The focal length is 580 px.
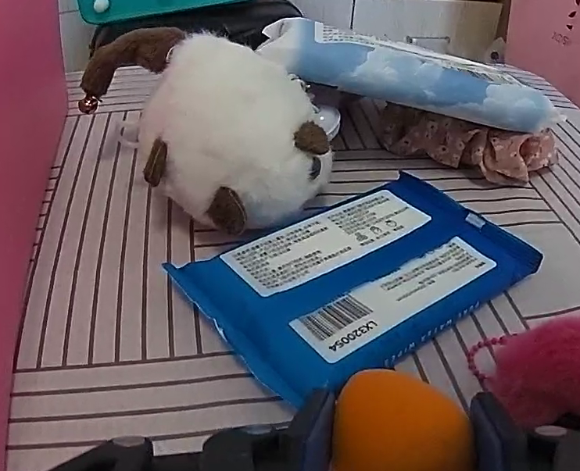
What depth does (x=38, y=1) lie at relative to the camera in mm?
257

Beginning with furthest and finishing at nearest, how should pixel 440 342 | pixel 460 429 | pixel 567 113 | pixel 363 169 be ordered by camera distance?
pixel 567 113 > pixel 363 169 > pixel 440 342 > pixel 460 429

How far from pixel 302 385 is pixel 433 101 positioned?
15.0cm

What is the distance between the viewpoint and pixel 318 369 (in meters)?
0.179

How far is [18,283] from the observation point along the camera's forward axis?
0.707ft

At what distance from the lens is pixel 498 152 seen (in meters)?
0.278

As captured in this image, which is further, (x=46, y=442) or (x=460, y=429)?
(x=46, y=442)

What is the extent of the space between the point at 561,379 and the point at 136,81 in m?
0.332

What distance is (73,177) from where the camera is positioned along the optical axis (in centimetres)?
29.1

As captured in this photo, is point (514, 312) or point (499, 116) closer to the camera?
point (514, 312)

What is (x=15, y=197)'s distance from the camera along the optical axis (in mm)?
222

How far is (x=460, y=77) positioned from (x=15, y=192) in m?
0.202

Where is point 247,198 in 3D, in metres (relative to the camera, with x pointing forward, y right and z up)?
(0.224, -0.017, 0.014)

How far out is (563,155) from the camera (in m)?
0.336

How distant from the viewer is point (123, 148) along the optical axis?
0.315 meters

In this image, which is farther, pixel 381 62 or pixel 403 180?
pixel 403 180

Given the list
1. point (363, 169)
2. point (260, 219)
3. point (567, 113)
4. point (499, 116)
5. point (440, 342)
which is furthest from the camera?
point (567, 113)

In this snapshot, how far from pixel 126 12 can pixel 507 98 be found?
2.546 feet

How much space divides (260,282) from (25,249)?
0.106 m

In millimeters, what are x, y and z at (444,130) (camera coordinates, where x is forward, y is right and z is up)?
(298, 80, 57)

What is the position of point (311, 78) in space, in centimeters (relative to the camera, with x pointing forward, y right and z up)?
(25.5, 0.8, 7.0)

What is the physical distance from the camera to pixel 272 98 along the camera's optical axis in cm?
22.9

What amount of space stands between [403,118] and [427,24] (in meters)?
0.982
